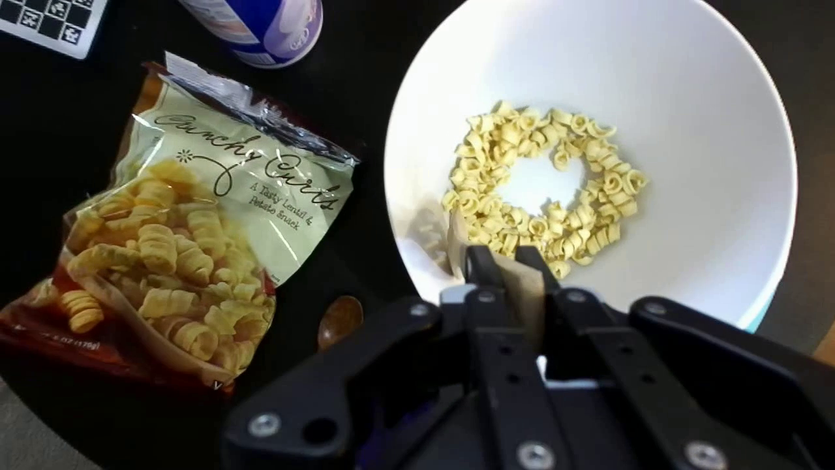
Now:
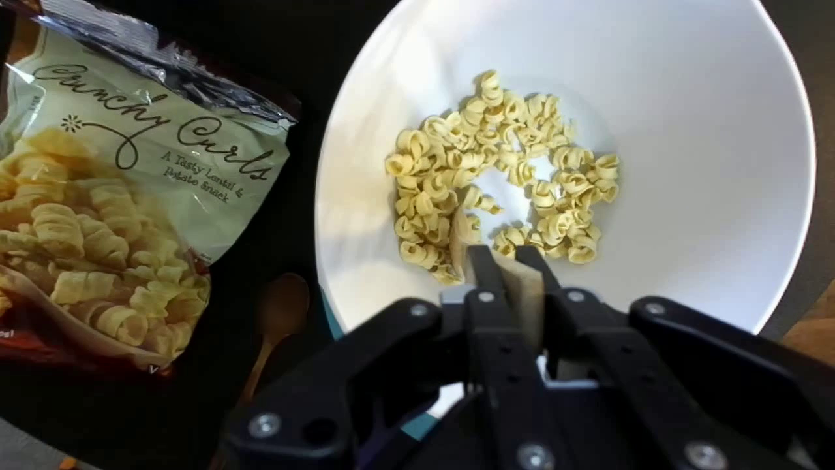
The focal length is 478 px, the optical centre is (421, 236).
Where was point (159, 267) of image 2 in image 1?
[236, 284]
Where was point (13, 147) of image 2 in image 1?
[136, 174]
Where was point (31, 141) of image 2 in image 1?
[152, 169]
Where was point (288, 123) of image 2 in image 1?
[354, 162]
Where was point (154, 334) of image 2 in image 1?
[222, 350]
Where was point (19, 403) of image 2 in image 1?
[88, 421]
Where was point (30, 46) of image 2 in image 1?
[152, 101]
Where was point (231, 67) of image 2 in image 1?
[308, 119]
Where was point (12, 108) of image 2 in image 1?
[133, 147]
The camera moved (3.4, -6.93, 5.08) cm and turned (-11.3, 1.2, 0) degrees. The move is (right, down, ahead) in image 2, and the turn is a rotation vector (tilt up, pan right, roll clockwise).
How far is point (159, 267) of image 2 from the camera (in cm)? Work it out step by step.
Match in image 1: (236, 284)
Lens distortion: small
Corrected for the turn = (236, 284) rotated by (11.3, -1.2, 0) degrees = (224, 189)
Parallax in y = 189 - 267 = -78 px
Pixels from centre = 189 - 236 = -47 px
Depth = (focal length × move down - pixels from centre × move ahead) / parallax = (478 × (-6.93) - (-47) × 5.08) / (-78) = (-3312.54 - (-238.76)) / (-78) = -3073.78 / (-78) = 39.4 cm
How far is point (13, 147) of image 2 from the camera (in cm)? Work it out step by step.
Match in image 1: (136, 174)
Lens distortion: small
Corrected for the turn = (136, 174) rotated by (11.3, -1.2, 0) degrees = (108, 73)
Parallax in x = 108 - 13 = 95 px
Pixels from centre = 108 - 421 = -313 px
Depth = (focal length × move right - pixels from centre × move ahead) / parallax = (478 × 3.4 - (-313) × 5.08) / 95 = (1625.2 - (-1590.04)) / 95 = 3215.24 / 95 = 33.8 cm
